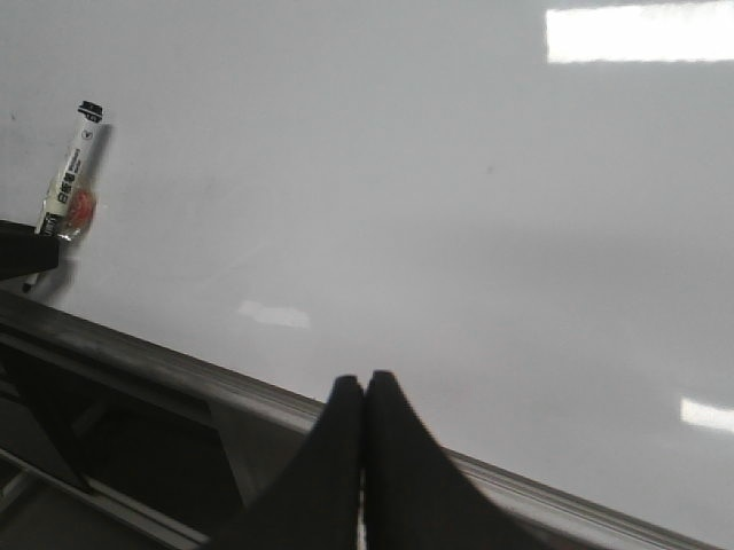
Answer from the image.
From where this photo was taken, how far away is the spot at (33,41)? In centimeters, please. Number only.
46.5
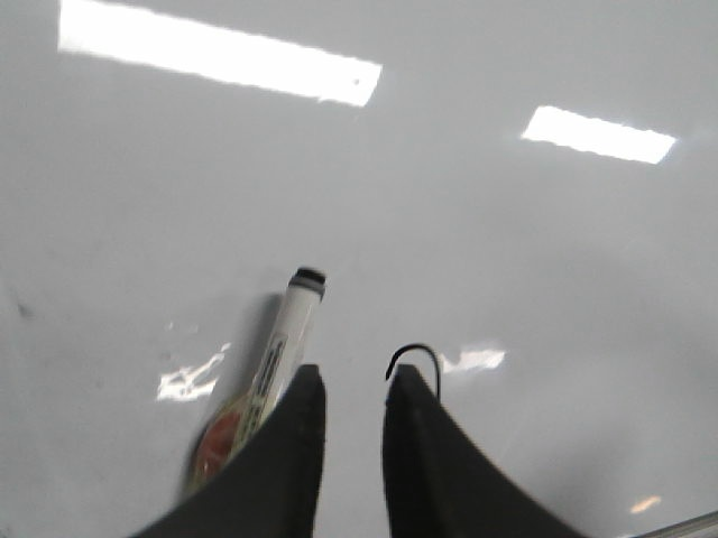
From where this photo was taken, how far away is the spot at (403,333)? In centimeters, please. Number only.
26.1
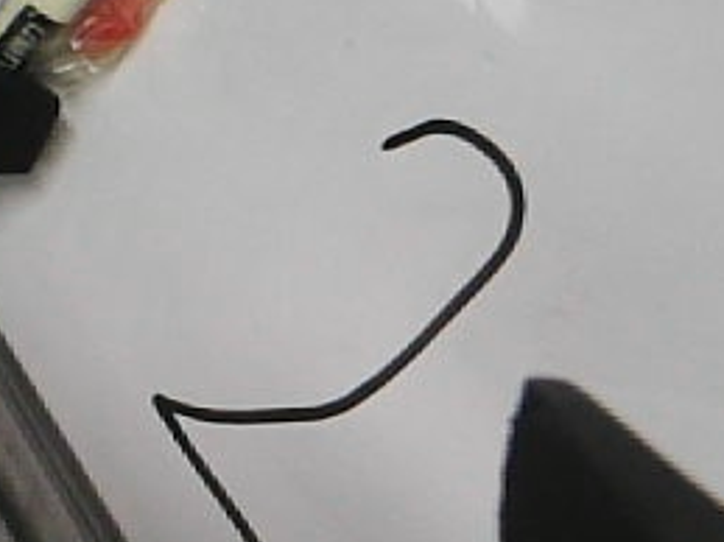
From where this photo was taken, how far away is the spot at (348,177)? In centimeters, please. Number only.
27.8
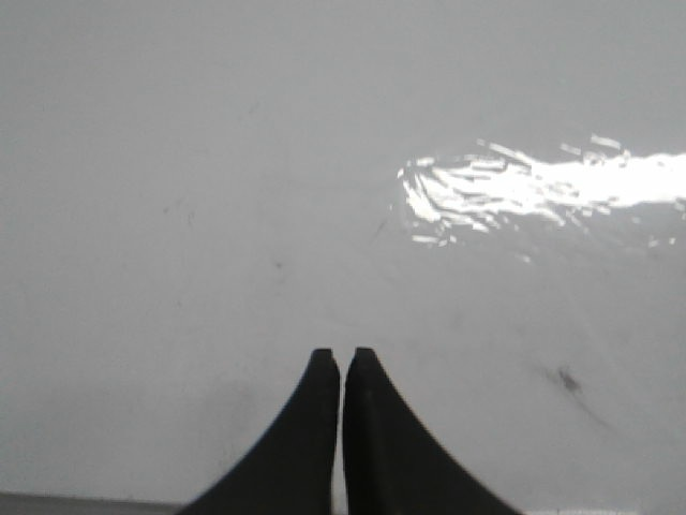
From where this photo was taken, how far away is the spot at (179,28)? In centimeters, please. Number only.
33.0
